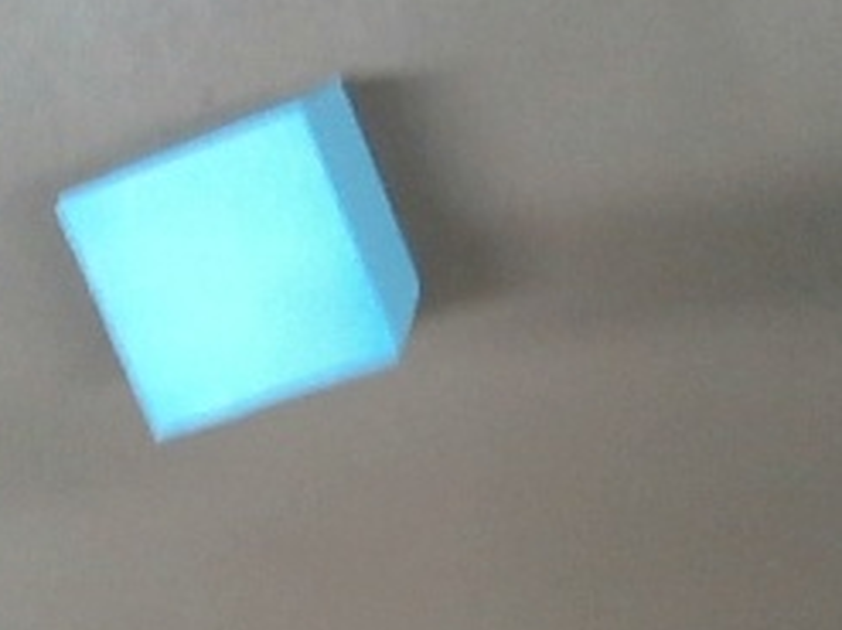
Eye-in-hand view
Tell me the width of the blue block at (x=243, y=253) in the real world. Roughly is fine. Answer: 7 cm, roughly.
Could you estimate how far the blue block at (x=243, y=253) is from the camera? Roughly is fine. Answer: The blue block at (x=243, y=253) sits about 29 cm away.
